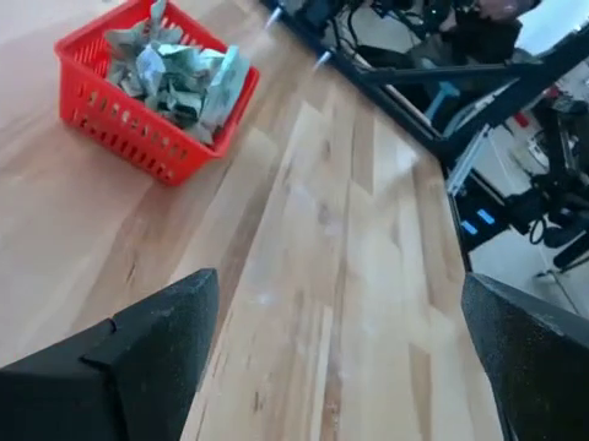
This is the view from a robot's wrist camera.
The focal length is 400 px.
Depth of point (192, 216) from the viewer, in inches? 11.7 in
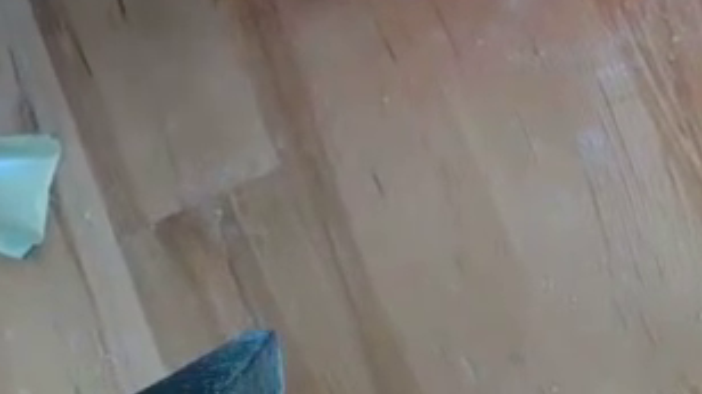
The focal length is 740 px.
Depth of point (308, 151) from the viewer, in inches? 7.3 in
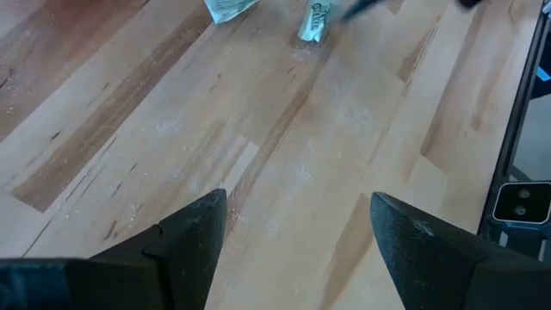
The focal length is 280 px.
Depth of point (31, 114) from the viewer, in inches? 6.8 in
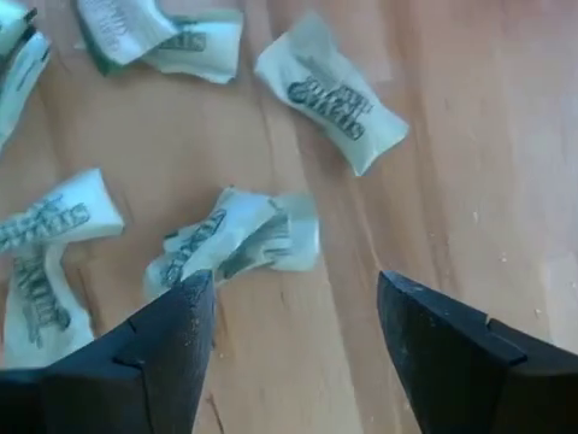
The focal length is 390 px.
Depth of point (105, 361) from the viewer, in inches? 2.3 in
